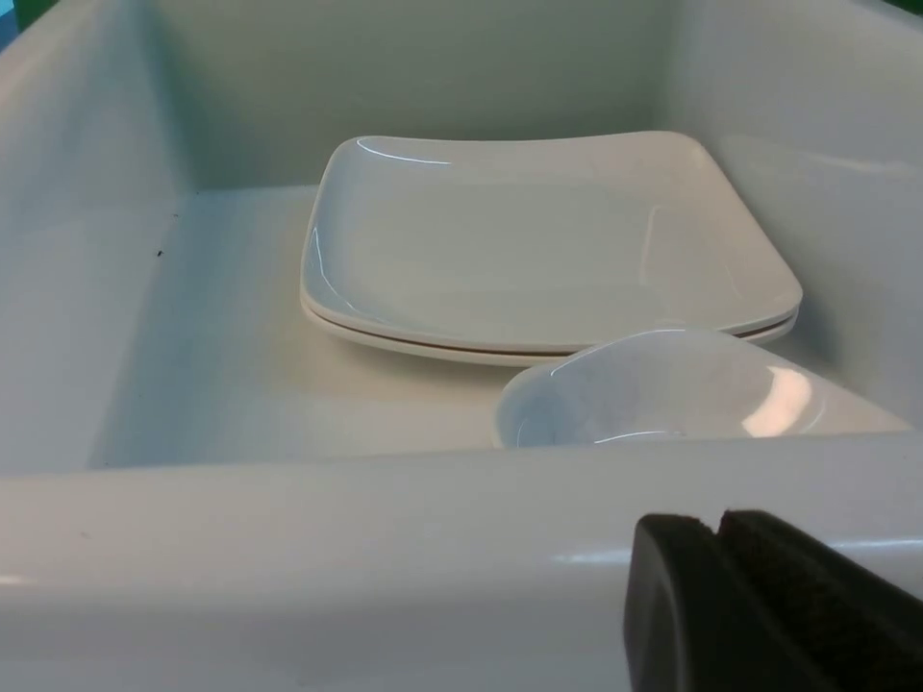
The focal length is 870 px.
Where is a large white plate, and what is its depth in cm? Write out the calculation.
Location: (552, 246)
Endpoints: (305, 248), (766, 239)
Span in the image = sqrt((766 - 305)^2 + (248 - 239)^2) = 461 px
Real span: about 23.7 cm
Depth = focal length * real span / span in the image = 870 * 23.7 / 461 = 44.7 cm
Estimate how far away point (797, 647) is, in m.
0.086
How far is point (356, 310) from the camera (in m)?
0.410
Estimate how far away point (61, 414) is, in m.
0.353
